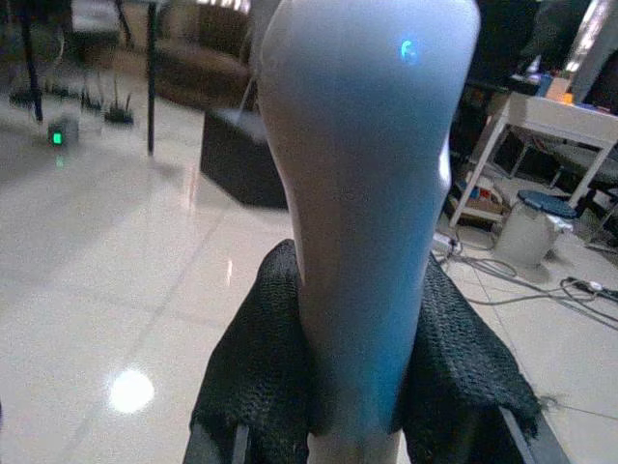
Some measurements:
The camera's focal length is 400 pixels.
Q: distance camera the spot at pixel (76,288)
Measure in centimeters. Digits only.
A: 95.3
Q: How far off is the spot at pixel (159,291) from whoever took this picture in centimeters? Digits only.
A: 100.9
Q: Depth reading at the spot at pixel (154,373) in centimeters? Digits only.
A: 81.7
